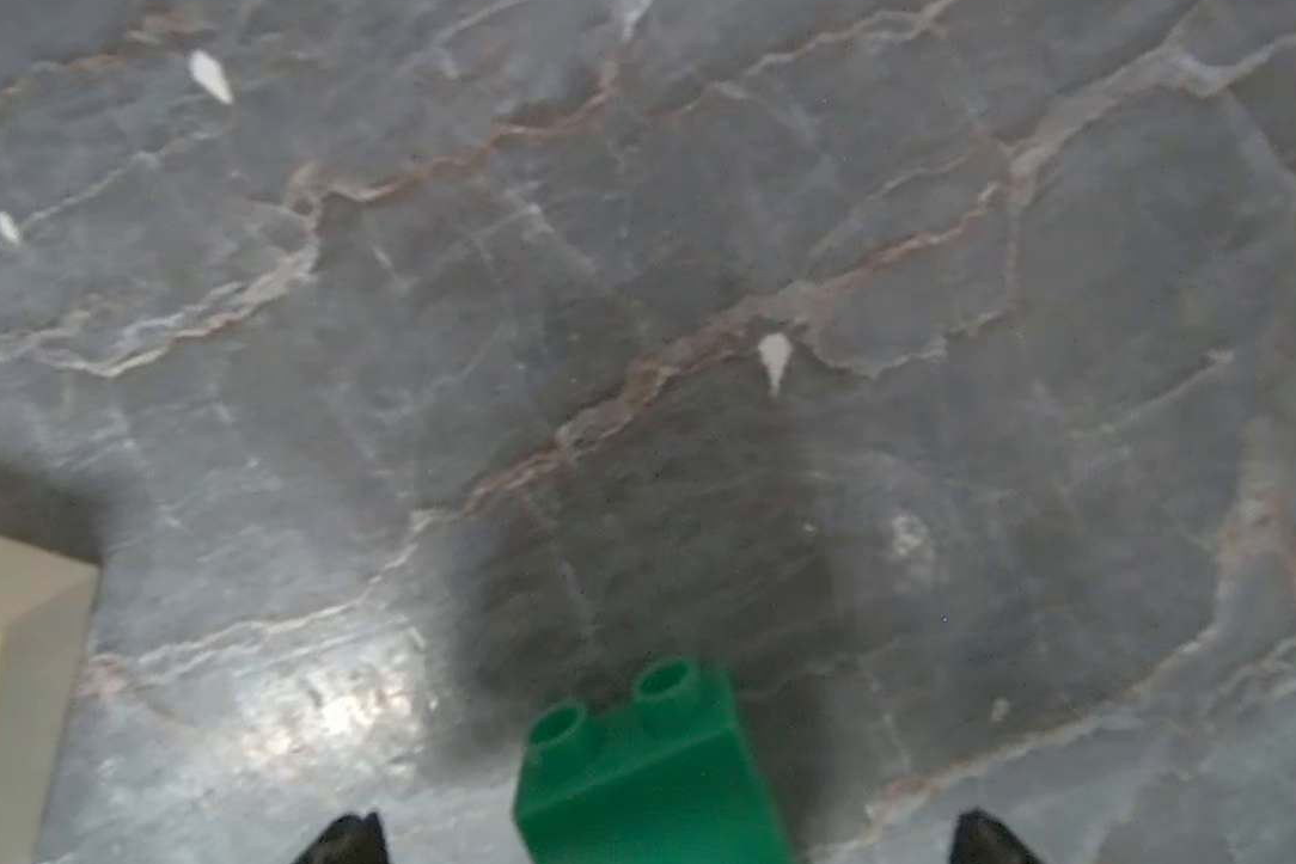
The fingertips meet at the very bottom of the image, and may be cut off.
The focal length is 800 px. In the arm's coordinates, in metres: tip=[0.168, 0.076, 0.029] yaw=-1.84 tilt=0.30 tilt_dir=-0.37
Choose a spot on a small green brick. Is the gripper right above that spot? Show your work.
Small green brick: at (643, 814)
Going straight down, the gripper lands at: (681, 818)
Error right in the image ≈ -0.004 m
Error up in the image ≈ 0.001 m
Image right, in the arm's axes = (cos(yaw), sin(yaw)) = (cos(-1.84), sin(-1.84)) = (-0.266, -0.964)
Image up, in the arm's axes = (-sin(yaw), cos(yaw)) = (0.964, -0.266)
Move = error right * image right + error up * image up = -0.004 * (-0.266, -0.964) + 0.001 * (0.964, -0.266) = (0.002, 0.004) m
New position = tip + move = (0.168, 0.076) + (0.002, 0.004) = (0.170, 0.080) m
Distance to move = sqrt(0.002^2 + 0.004^2) = 0.004 m
Lined up (within 0.02 m)? 0.004 < 0.02, so yes
